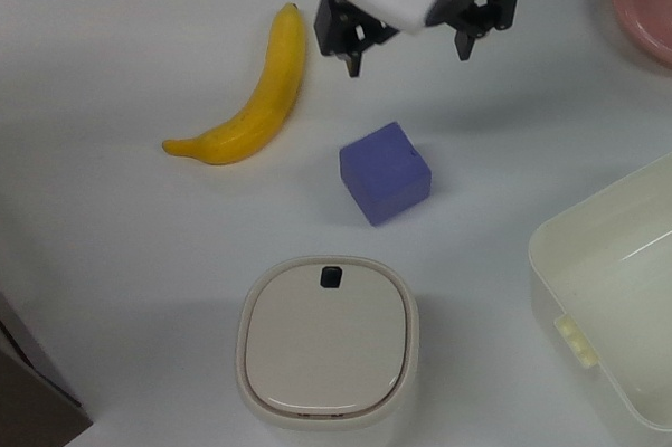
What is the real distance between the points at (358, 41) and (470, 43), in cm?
9.8
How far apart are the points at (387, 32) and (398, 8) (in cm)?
13.5
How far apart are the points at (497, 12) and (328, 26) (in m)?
0.131
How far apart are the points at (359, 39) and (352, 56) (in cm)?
2.6
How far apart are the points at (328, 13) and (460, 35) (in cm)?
12.9
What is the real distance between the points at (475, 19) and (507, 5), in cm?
2.8
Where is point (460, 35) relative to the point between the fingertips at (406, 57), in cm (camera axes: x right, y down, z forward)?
4.4, -1.8, -0.2
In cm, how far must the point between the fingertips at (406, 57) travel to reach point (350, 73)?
5.1
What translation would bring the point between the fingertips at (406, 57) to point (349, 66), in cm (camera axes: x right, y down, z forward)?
-4.3, 1.1, -2.6
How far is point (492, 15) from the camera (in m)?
0.775
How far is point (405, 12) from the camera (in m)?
0.598
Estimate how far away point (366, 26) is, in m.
0.736
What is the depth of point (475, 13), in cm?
77.7
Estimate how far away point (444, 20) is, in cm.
73.0
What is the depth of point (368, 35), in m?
0.734
